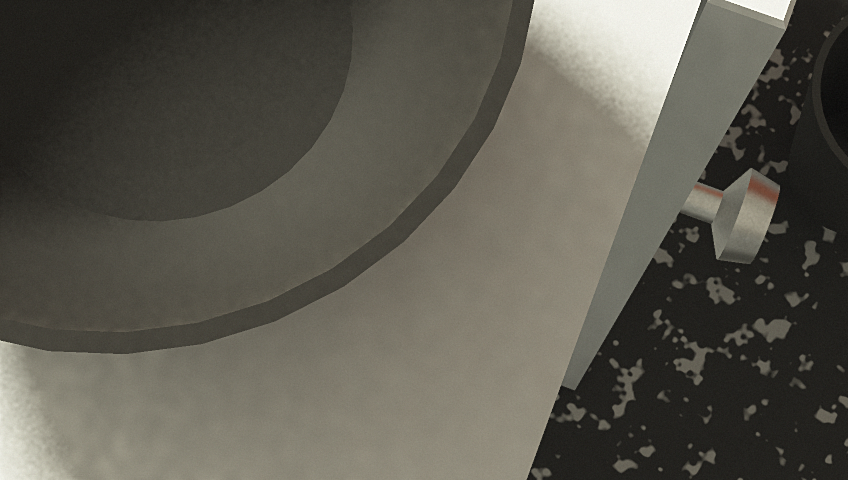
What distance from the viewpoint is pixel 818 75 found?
1.872ft

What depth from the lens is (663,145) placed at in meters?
0.342

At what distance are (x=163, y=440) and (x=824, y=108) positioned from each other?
0.452 m

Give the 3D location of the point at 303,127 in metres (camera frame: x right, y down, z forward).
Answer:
(-0.019, -0.018, 0.259)

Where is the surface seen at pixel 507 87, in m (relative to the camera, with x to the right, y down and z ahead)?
(0.012, -0.021, 0.225)

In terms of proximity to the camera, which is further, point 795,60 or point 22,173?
point 795,60

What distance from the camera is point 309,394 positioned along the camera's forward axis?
9.95 inches

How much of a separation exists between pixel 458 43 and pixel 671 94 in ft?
0.266

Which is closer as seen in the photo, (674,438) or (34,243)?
(34,243)

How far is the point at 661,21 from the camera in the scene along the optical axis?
269 millimetres

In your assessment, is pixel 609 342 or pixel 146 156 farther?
pixel 609 342

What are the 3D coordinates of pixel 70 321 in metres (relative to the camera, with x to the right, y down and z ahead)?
(-0.050, 0.011, 0.227)

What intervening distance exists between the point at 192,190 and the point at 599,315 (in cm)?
26.4

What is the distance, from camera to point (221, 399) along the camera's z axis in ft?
0.828

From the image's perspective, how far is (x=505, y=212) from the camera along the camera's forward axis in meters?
0.260

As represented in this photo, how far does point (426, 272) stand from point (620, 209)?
0.109ft

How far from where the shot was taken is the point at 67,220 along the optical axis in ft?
0.830

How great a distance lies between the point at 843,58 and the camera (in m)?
0.606

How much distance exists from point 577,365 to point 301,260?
0.358 meters

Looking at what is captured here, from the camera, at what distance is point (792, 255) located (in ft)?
2.126

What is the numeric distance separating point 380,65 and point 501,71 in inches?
1.46
